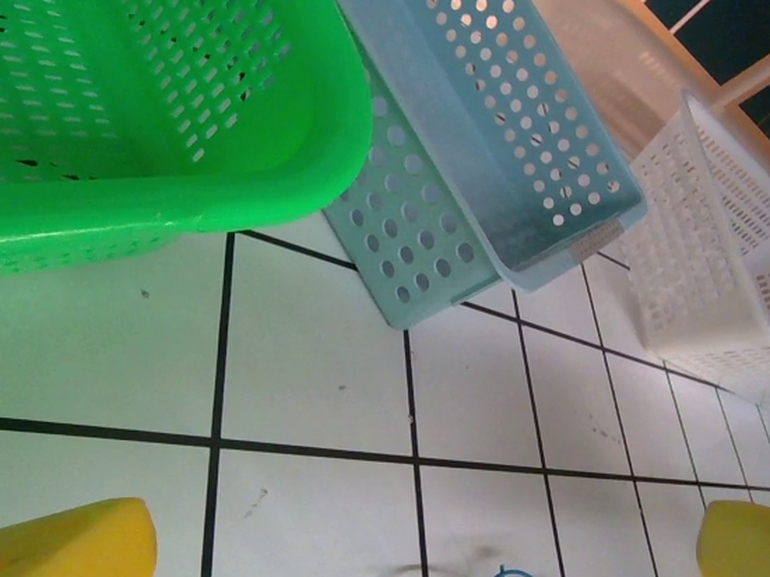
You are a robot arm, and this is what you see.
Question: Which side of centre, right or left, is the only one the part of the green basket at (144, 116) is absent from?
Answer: right

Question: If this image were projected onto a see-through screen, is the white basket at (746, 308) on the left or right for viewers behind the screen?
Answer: left

